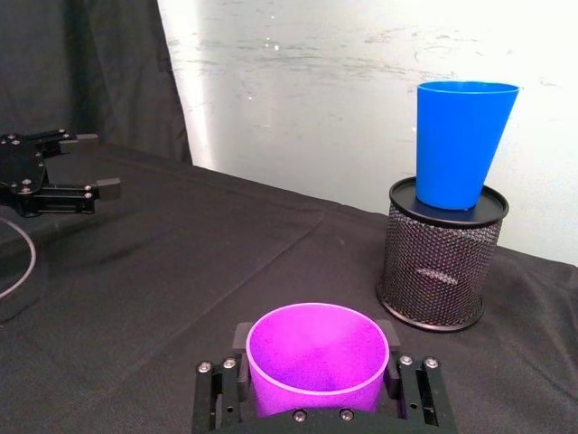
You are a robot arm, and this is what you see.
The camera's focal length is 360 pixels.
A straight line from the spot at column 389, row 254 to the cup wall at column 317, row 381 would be one hundred forty-six millimetres long.
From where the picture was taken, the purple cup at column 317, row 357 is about one hundred sixty-four millimetres away.
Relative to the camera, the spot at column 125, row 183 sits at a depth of five hundred sixty-eight millimetres.
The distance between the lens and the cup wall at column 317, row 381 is one hundred sixty-six millimetres.
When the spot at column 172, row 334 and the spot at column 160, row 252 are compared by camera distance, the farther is the spot at column 160, row 252.
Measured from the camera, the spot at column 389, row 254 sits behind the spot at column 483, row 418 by seventy-two millimetres.
